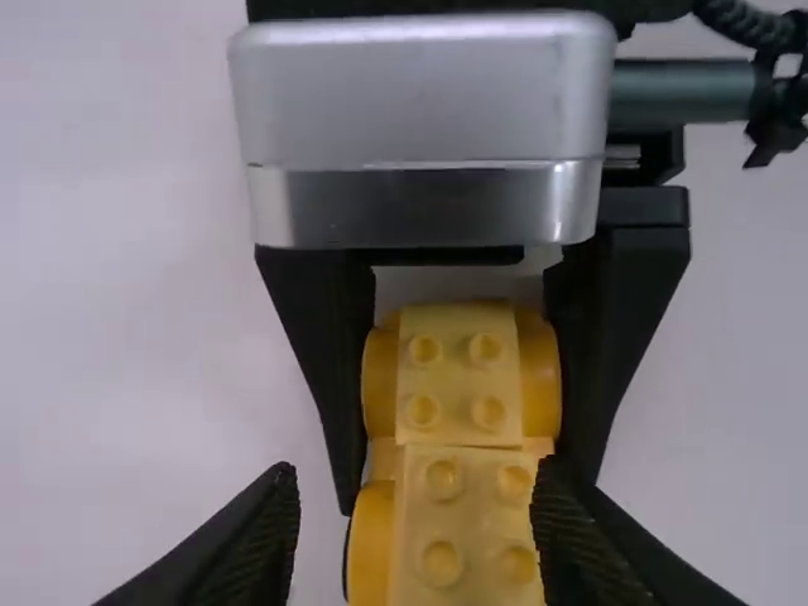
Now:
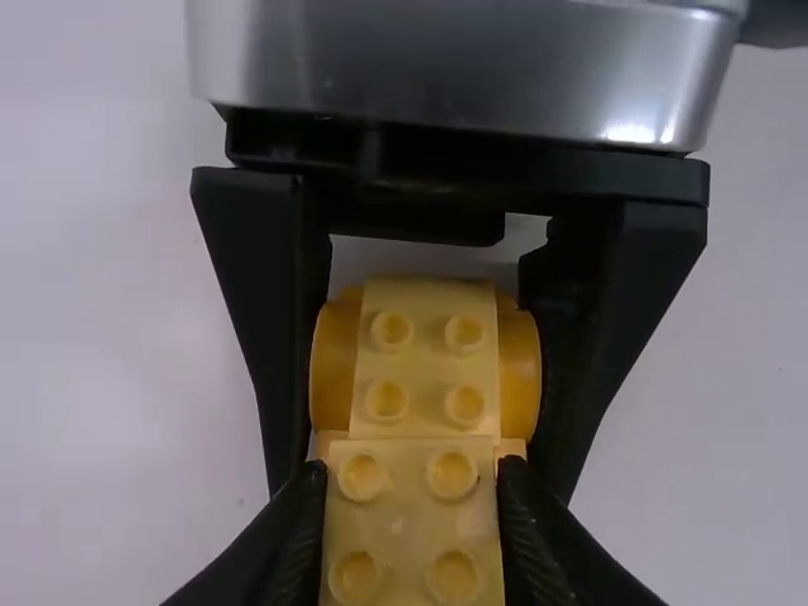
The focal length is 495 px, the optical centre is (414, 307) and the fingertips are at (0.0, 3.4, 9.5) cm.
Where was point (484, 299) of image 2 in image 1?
[503, 318]
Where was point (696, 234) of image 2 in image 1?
[680, 250]
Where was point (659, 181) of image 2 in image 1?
[642, 208]
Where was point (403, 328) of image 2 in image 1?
[433, 349]
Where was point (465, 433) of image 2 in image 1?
[492, 436]
